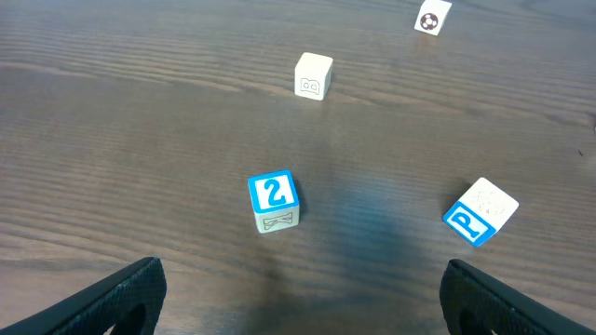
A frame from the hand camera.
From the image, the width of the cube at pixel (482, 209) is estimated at 4.1 cm.
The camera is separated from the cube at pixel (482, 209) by 19.9 cm.
